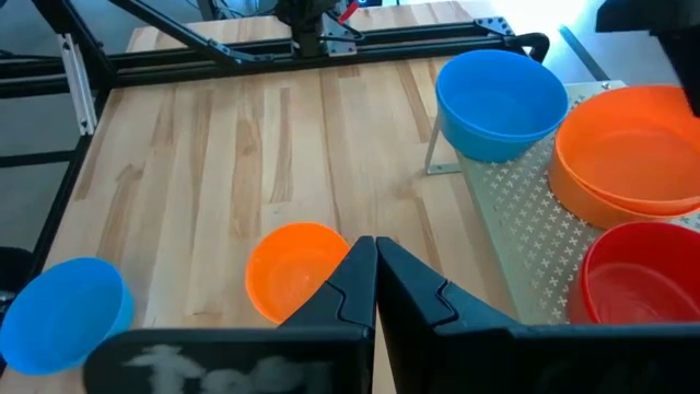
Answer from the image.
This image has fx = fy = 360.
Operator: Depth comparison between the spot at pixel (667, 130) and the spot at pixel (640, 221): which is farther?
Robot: The spot at pixel (667, 130)
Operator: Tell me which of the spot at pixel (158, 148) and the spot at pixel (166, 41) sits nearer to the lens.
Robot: The spot at pixel (158, 148)
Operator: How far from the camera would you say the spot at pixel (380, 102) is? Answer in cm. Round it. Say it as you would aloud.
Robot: Sixty centimetres
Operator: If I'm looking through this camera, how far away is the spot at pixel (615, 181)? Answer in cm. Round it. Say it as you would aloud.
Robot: Thirty-three centimetres
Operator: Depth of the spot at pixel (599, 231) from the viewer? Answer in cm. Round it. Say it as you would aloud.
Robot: Thirty-one centimetres
